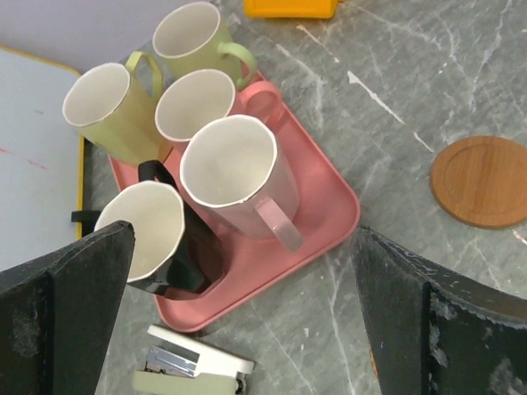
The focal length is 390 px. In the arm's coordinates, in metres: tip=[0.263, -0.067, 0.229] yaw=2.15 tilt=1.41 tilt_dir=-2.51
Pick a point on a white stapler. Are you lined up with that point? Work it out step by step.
White stapler: at (176, 374)
Going straight down, the gripper lands at: (329, 324)
Error right in the picture ≈ -0.131 m
Error up in the picture ≈ -0.040 m
Picture right, in the arm's axes = (cos(yaw), sin(yaw)) = (cos(2.15), sin(2.15)) = (-0.547, 0.837)
Picture up, in the arm's axes = (-sin(yaw), cos(yaw)) = (-0.837, -0.547)
Move = error right × picture right + error up × picture up = -0.131 × (-0.547, 0.837) + (-0.040) × (-0.837, -0.547) = (0.105, -0.088) m
Goal = tip + move = (0.263, -0.067) + (0.105, -0.088) = (0.368, -0.155) m
Distance to move = √(0.105² + (-0.088)²) = 0.137 m
Lined up (within 0.02 m)? 0.137 ≥ 0.02, so no
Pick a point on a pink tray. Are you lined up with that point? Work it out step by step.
Pink tray: at (260, 261)
Going straight down, the gripper lands at: (329, 324)
Error right in the picture ≈ -0.061 m
Error up in the picture ≈ 0.060 m
Picture right, in the arm's axes = (cos(yaw), sin(yaw)) = (cos(2.15), sin(2.15)) = (-0.547, 0.837)
Picture up, in the arm's axes = (-sin(yaw), cos(yaw)) = (-0.837, -0.547)
Move = error right × picture right + error up × picture up = -0.061 × (-0.547, 0.837) + 0.060 × (-0.837, -0.547) = (-0.017, -0.084) m
Goal = tip + move = (0.263, -0.067) + (-0.017, -0.084) = (0.246, -0.151) m
Distance to move = √((-0.017)² + (-0.084)²) = 0.086 m
Lined up (within 0.02 m)? 0.086 ≥ 0.02, so no
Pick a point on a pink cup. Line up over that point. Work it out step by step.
Pink cup: at (202, 97)
Going straight down, the gripper lands at: (329, 324)
Error right in the picture ≈ -0.095 m
Error up in the picture ≈ 0.206 m
Picture right, in the arm's axes = (cos(yaw), sin(yaw)) = (cos(2.15), sin(2.15)) = (-0.547, 0.837)
Picture up, in the arm's axes = (-sin(yaw), cos(yaw)) = (-0.837, -0.547)
Move = error right × picture right + error up × picture up = -0.095 × (-0.547, 0.837) + 0.206 × (-0.837, -0.547) = (-0.120, -0.192) m
Goal = tip + move = (0.263, -0.067) + (-0.120, -0.192) = (0.143, -0.259) m
Distance to move = √((-0.120)² + (-0.192)²) = 0.226 m
Lined up before the move (within 0.02 m)? 0.226 ≥ 0.02, so no
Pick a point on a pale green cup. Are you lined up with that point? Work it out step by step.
Pale green cup: at (199, 48)
Going straight down, the gripper lands at: (329, 324)
Error right in the picture ≈ -0.093 m
Error up in the picture ≈ 0.253 m
Picture right, in the arm's axes = (cos(yaw), sin(yaw)) = (cos(2.15), sin(2.15)) = (-0.547, 0.837)
Picture up, in the arm's axes = (-sin(yaw), cos(yaw)) = (-0.837, -0.547)
Move = error right × picture right + error up × picture up = -0.093 × (-0.547, 0.837) + 0.253 × (-0.837, -0.547) = (-0.161, -0.216) m
Goal = tip + move = (0.263, -0.067) + (-0.161, -0.216) = (0.102, -0.283) m
Distance to move = √((-0.161)² + (-0.216)²) = 0.269 m
Lined up (within 0.02 m)? 0.269 ≥ 0.02, so no
